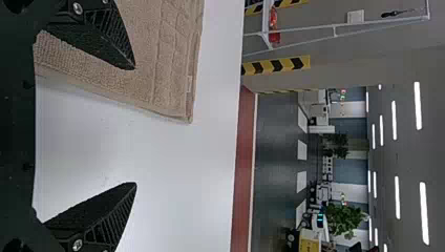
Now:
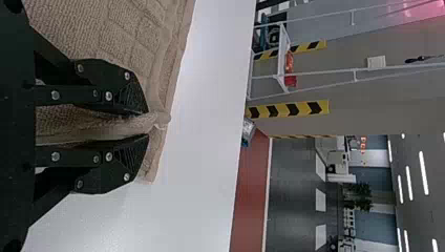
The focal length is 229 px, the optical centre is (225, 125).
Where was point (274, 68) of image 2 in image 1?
[259, 25]
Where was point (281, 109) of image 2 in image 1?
[266, 66]
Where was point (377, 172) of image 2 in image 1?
[354, 122]
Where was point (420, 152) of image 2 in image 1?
[393, 102]
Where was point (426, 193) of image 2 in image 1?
[394, 138]
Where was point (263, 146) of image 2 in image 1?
[250, 102]
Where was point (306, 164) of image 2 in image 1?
[289, 117]
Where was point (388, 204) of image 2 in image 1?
[363, 150]
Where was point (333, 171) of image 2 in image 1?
[314, 123]
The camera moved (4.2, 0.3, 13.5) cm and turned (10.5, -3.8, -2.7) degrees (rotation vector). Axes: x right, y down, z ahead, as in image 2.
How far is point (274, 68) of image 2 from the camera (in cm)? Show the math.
Match in image 1: (259, 25)
Lens distortion: small
With the camera's turn undone = (259, 25) rotated by (-10.5, 3.8, 2.7) degrees = (276, 73)
Disparity in y = 73 − 68 = 5 px, too small to triangulate
Estimated depth ≈ 228.7 cm
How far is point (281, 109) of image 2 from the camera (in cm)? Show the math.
Match in image 1: (266, 66)
Lens distortion: small
With the camera's turn undone = (266, 66) rotated by (-10.5, 3.8, 2.7) degrees = (282, 111)
Disparity in y = 111 − 109 = 2 px, too small to triangulate
Estimated depth ≈ 212.5 cm
